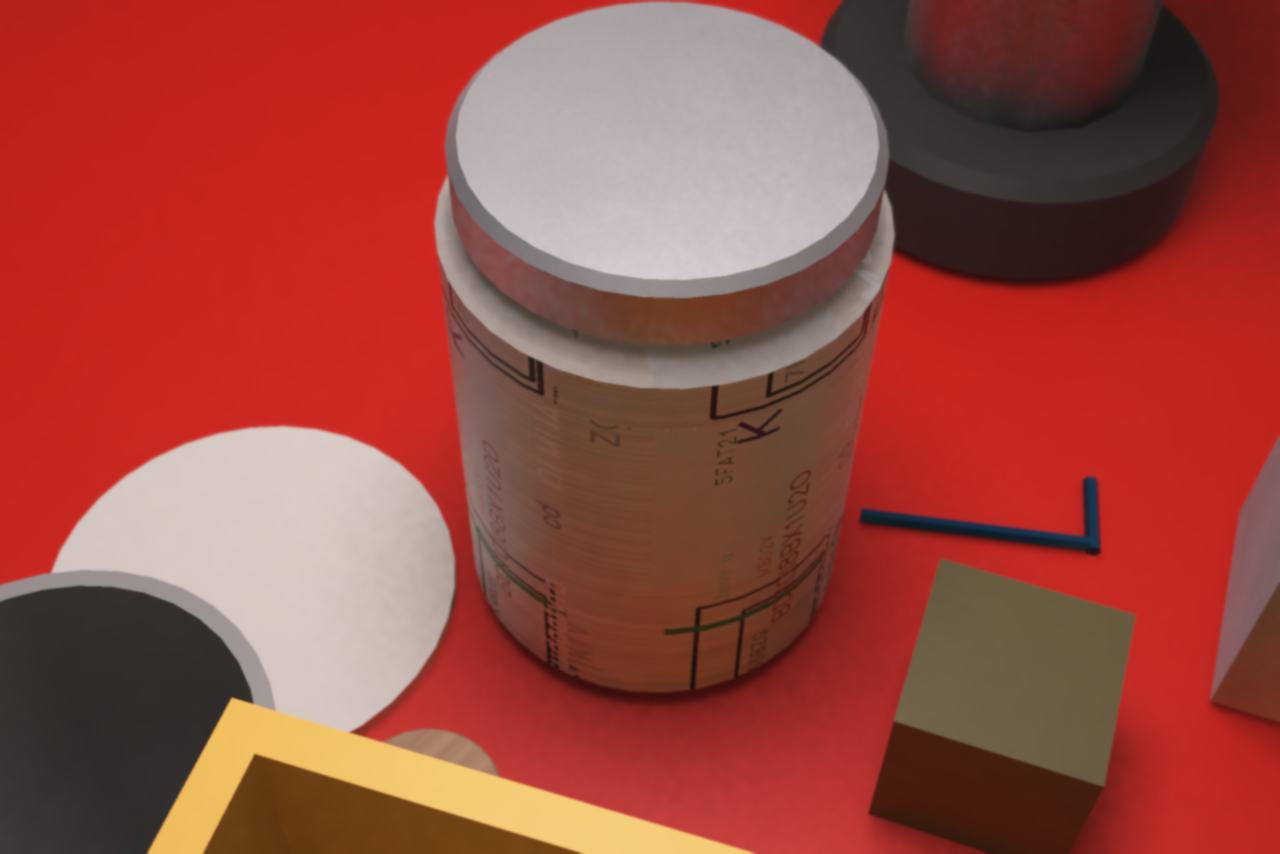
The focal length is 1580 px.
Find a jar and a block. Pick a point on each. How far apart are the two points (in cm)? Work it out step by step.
Jar: pixel (661, 333), depth ~ 25.5 cm
Block: pixel (1004, 715), depth ~ 29.7 cm
Offset in the image plane ~ 9.5 cm
Depth offset = 29.7 - 25.5 = 4.2 cm
Distance = sqrt(offset in the image plane**2 + depth offset**2) = sqrt(9.5**2 + 4.2**2) = 10.4 cm
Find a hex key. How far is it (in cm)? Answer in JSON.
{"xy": [1004, 532], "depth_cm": 36.8}
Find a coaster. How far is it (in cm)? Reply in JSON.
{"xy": [292, 560], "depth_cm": 35.9}
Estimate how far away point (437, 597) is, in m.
0.354
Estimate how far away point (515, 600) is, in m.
0.332
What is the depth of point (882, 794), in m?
0.318
